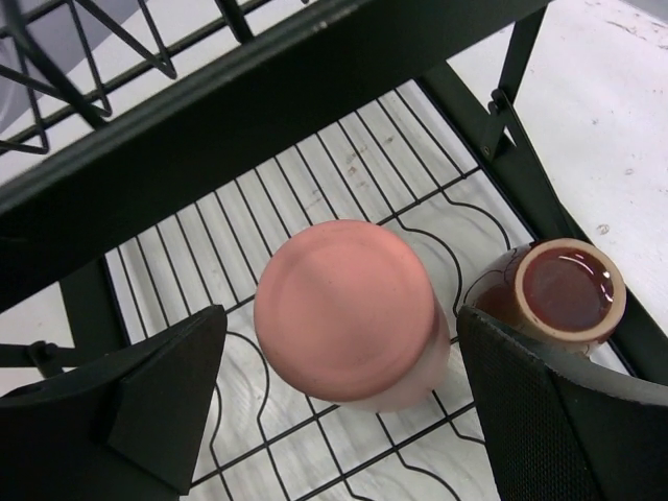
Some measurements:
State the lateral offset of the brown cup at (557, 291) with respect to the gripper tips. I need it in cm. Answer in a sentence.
The lateral move that lines the hand up with the brown cup at (557, 291) is 8.8 centimetres to the right.

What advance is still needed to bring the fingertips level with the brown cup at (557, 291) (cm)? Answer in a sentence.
Projected onto the approach axis, the distance from the fingertips to the brown cup at (557, 291) comes to 1.2 centimetres.

